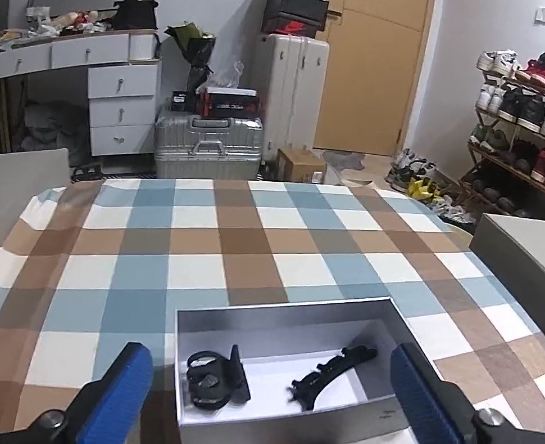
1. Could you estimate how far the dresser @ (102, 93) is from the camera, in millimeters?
1439 millimeters
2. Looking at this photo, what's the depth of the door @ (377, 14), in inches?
77.0 inches
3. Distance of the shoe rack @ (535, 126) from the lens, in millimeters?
1150 millimeters
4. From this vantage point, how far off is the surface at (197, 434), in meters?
0.166 meters
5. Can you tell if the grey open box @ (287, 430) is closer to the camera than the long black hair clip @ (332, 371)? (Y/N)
Y
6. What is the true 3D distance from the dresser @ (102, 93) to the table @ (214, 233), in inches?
54.6 inches
